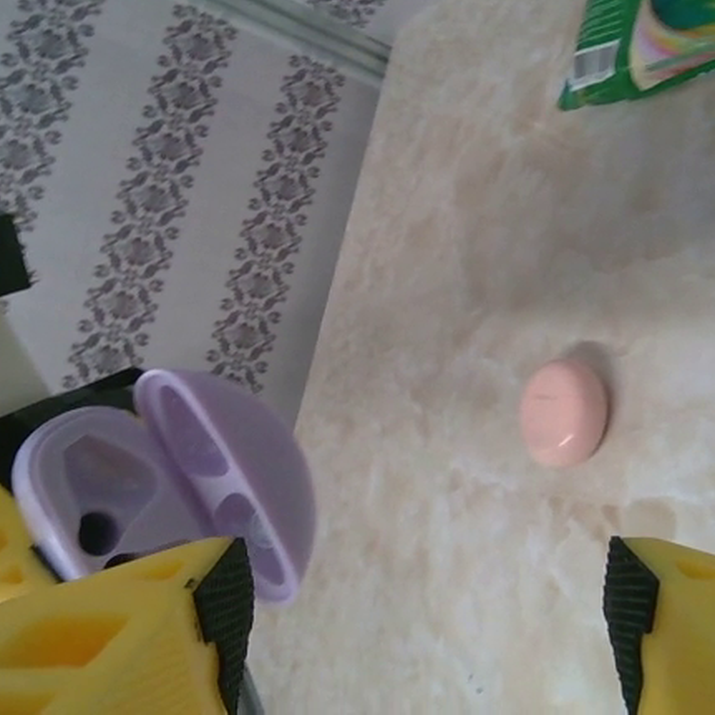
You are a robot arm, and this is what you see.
axial distance tip to the closed pale pink case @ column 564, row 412: 16.8 cm
the closed pale pink case left/right from fingers: 6.0 cm right
